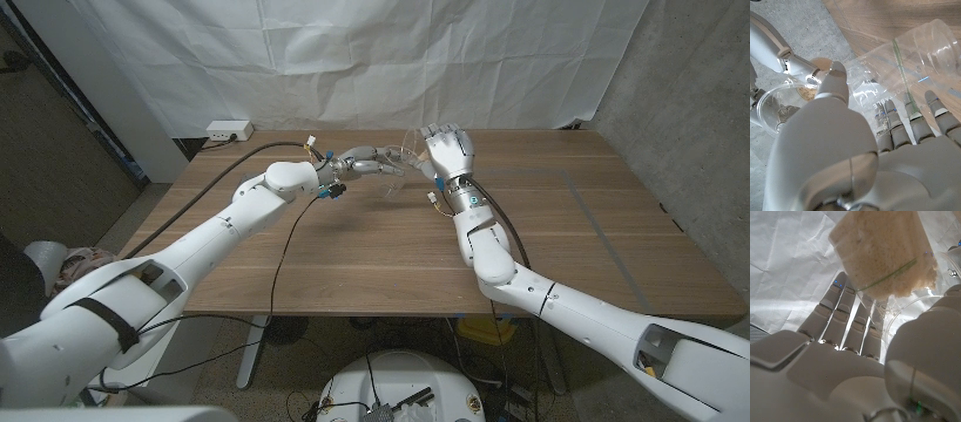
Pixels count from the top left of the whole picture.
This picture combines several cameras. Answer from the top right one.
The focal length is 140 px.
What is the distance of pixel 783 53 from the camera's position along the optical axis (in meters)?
0.168

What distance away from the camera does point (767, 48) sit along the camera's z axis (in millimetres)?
163

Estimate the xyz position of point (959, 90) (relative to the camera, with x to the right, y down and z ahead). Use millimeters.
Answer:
(199, -27, 232)

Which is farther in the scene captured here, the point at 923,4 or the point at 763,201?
the point at 763,201

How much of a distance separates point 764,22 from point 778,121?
100 mm

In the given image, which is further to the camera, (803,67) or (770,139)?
(770,139)

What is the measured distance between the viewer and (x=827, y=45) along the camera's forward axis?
851 millimetres

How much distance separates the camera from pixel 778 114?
0.185 metres

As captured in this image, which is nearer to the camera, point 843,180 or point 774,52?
point 843,180

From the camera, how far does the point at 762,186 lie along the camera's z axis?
112.3 centimetres

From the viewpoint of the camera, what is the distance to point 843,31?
2.518 ft

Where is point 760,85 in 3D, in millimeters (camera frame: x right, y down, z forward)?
(-489, -95, 838)

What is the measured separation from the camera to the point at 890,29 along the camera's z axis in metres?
0.321

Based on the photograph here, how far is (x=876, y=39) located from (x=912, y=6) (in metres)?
0.224

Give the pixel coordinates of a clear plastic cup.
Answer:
(923, 54)

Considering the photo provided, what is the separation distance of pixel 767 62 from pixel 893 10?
0.234 metres

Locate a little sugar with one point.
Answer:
(812, 89)

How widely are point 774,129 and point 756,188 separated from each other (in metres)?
1.218

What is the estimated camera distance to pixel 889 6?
27.2 centimetres
